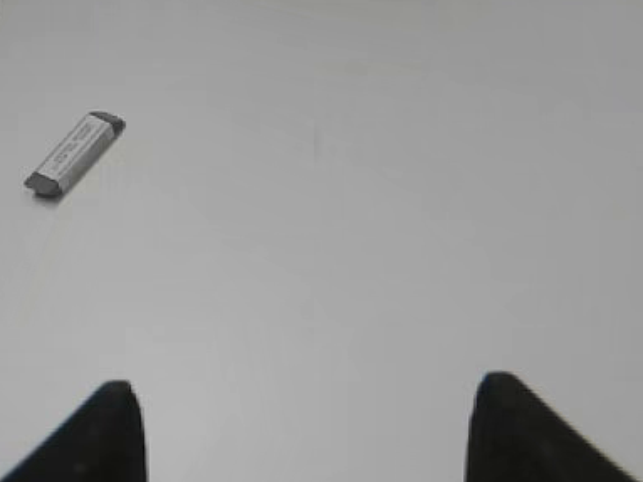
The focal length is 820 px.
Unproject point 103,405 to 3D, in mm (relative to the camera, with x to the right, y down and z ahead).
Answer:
(-28, 21, 107)

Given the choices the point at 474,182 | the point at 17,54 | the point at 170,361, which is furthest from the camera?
the point at 17,54

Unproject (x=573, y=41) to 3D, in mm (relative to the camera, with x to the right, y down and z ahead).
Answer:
(144, -114, 478)

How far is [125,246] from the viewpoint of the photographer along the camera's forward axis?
0.404 m

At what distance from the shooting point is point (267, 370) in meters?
0.365

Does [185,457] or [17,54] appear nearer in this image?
[185,457]

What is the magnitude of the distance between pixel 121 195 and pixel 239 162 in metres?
0.063

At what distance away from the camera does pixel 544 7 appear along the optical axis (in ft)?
1.624

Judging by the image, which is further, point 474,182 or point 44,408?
point 474,182

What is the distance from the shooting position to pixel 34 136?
0.446m

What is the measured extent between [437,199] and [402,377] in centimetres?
10.0

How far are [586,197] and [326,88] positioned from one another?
0.152 meters

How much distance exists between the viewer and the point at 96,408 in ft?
0.346

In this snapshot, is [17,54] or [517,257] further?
[17,54]

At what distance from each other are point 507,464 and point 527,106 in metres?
0.376

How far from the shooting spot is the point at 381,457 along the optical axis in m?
0.342

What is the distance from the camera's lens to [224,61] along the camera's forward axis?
1.558 feet

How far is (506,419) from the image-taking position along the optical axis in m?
0.103

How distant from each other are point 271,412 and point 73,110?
0.696 ft

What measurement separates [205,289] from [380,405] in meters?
0.100

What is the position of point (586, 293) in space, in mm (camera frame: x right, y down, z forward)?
(124, 24, 385)

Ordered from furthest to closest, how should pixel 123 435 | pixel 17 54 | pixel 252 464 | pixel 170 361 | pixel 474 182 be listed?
1. pixel 17 54
2. pixel 474 182
3. pixel 170 361
4. pixel 252 464
5. pixel 123 435

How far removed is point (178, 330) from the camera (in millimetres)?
377
